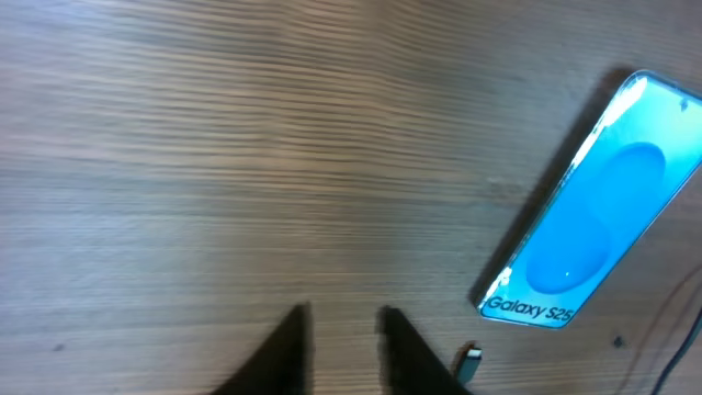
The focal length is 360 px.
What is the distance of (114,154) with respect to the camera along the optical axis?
0.444 ft

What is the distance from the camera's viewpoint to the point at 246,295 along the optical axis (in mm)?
179

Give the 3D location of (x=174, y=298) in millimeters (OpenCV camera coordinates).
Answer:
(-86, 49, 172)

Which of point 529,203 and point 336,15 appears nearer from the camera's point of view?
point 336,15

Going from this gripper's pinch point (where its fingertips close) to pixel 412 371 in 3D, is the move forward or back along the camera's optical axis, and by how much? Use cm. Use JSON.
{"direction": "back", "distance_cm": 3.3}

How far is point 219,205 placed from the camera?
0.15 meters

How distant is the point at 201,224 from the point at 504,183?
0.14 m

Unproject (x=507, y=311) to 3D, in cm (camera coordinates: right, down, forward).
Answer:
(9.2, 6.6, 20.9)

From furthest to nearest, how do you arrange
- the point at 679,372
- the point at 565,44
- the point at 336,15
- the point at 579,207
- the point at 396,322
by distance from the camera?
the point at 679,372
the point at 579,207
the point at 565,44
the point at 336,15
the point at 396,322

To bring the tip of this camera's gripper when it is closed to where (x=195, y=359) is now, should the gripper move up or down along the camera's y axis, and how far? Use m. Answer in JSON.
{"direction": "down", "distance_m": 0.054}

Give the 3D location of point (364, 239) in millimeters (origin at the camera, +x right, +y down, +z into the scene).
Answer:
(6, 20, 176)

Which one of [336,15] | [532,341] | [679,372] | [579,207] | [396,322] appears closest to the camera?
[396,322]

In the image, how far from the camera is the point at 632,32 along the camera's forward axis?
15.1 cm

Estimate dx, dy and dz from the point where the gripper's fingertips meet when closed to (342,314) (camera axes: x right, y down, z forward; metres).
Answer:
(-0.004, 0.030, 0.102)

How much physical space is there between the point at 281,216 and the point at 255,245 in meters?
0.02

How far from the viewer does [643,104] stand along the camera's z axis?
6.22 inches

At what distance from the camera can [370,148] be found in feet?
0.50

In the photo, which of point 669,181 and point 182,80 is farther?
point 669,181

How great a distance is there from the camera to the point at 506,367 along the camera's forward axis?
9.87 inches

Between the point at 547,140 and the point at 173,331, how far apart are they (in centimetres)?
20.8

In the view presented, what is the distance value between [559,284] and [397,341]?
17.4cm

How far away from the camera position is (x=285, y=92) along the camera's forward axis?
137 mm

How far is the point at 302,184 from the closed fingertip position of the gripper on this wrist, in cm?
7.5

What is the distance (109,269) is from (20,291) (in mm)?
38

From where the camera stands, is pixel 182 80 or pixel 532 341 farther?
pixel 532 341

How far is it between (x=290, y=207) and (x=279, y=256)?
0.03 meters

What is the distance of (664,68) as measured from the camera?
161 millimetres
